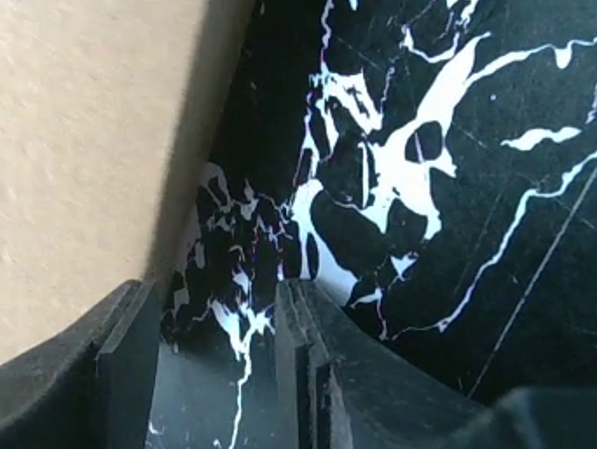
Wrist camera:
**how far behind pixel x=313, y=437, depth-wise, is pixel x=355, y=177? Give it in mm.**
Pixel x=355, y=177 is 27mm farther back.

**how far behind pixel x=227, y=205, depth-wise, is pixel x=210, y=406? Give it in mm.**
Pixel x=210, y=406 is 27mm farther back.

**how far behind pixel x=398, y=390, depth-wise, is pixel x=241, y=379? Give it in mm.**
Pixel x=241, y=379 is 99mm farther back.

**Report the depth value at pixel x=517, y=376. Give it in mm.**
Looks like 107mm.

